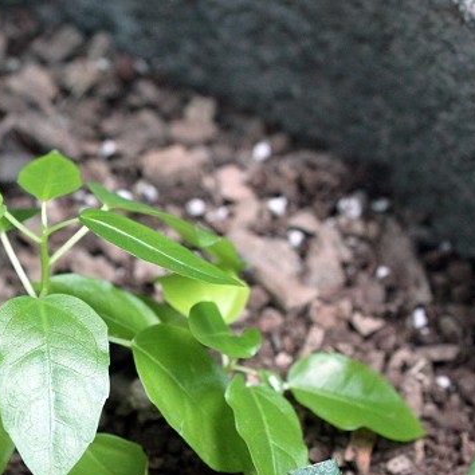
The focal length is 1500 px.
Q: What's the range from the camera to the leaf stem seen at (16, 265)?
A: 40.2 cm
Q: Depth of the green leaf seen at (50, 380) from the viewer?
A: 37.8 cm
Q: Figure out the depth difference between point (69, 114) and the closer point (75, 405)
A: 17.1 cm
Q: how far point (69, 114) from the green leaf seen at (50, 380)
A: 19.1 cm
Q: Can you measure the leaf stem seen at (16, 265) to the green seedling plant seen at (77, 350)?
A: 3.4 cm
